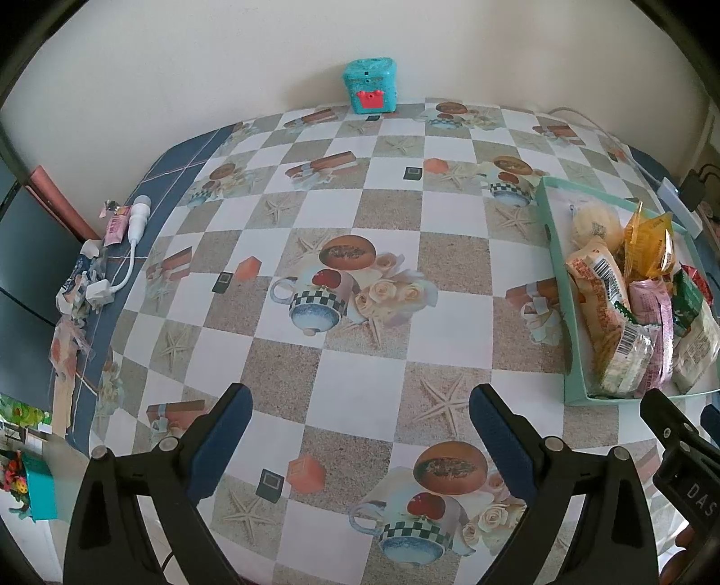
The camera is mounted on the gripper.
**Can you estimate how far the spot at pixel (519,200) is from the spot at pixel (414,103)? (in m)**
About 0.276 m apart.

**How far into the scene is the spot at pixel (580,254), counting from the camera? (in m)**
Estimated at 0.158 m.

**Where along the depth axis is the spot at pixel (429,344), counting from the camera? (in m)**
The depth is 0.202 m.

